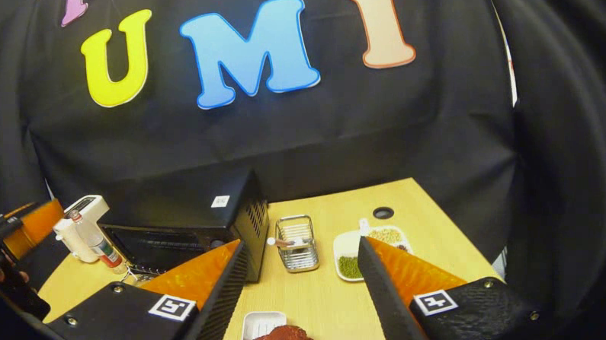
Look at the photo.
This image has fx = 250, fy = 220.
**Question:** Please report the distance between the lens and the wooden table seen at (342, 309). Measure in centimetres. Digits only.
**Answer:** 36.5

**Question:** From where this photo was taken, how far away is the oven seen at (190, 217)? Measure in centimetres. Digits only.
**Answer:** 39.5

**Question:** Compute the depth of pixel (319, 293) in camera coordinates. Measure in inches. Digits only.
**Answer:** 16.1

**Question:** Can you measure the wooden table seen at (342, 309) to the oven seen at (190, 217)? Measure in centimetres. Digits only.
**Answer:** 32.6

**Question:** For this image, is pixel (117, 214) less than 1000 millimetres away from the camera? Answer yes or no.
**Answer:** Yes.

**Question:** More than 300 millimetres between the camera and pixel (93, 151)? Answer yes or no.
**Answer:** Yes.

